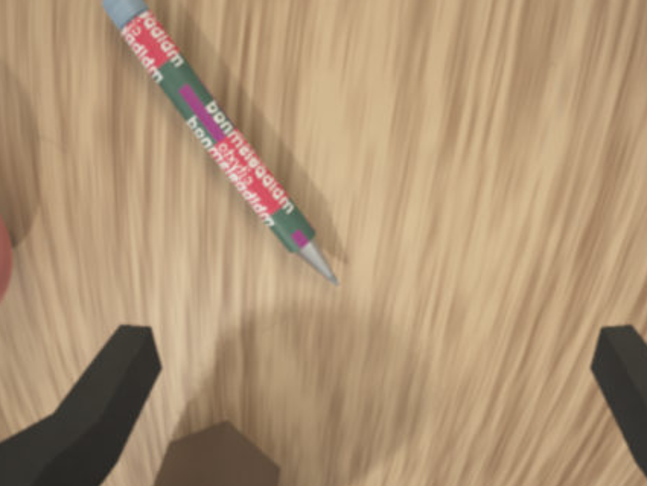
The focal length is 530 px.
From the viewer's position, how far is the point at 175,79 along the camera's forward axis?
0.435ft

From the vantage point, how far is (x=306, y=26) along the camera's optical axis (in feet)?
0.435

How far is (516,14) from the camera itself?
12.5 cm

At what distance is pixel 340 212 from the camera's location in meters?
0.157

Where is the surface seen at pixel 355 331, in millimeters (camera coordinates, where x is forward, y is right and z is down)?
(178, 10, 30)

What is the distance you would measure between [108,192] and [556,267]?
145 mm

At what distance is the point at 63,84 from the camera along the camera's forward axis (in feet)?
0.477

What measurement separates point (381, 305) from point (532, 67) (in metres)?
0.087

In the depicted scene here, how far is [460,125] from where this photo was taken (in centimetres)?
14.1

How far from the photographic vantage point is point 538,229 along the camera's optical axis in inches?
6.07

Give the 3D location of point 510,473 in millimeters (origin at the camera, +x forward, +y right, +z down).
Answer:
(210, 79, 103)

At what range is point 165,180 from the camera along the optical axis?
6.19 inches

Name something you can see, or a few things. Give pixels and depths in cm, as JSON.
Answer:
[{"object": "pen", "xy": [213, 125], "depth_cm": 13.8}]
